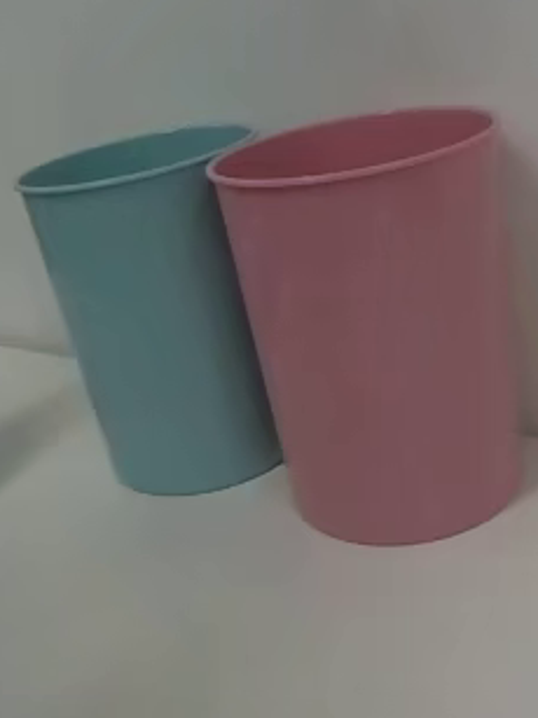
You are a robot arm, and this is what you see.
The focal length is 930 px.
Question: What distance is point (375, 677) from the camera at in inches? Leave out the unit.
Answer: 17.2

Question: What distance is point (333, 344) from the camera at in inches? Leave out the unit.
Answer: 19.2

Question: What distance is the pink bin located at (373, 312) from the camera at in inches? Leave out the unit.
Answer: 18.6

Question: What distance is the blue bin located at (155, 300) from the camera at in inches? Leave out the unit.
Answer: 22.6

Question: What distance is point (263, 649) from the camera at in inches? Leave out the unit.
Answer: 18.7

Question: What distance is point (284, 141) from the camera at in inches? Leave out the unit.
Answer: 23.2

Question: What distance separates point (244, 150) from the camera in inches? Leave out the unit.
Answer: 22.4

Question: I want to know how far point (419, 651) is from the camera. Measure in inches. Leave out the unit.
Answer: 17.6

